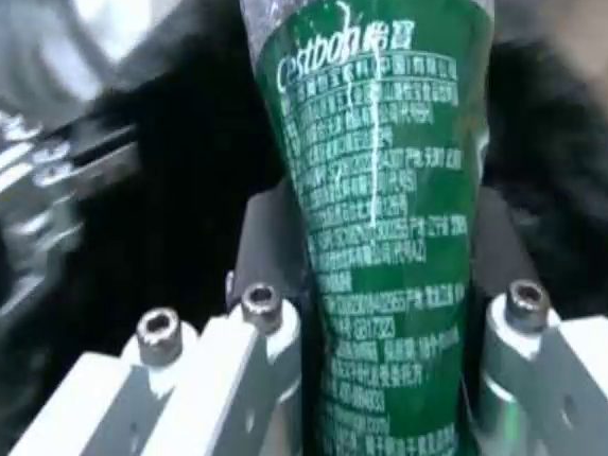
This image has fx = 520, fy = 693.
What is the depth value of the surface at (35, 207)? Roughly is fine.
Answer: 19 centimeters
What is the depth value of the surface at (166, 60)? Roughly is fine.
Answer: 22 centimeters
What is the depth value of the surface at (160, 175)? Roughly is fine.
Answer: 23 centimeters
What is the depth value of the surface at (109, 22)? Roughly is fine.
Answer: 46 centimeters
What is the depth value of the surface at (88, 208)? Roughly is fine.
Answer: 21 centimeters
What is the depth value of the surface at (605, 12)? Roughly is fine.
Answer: 84 centimeters
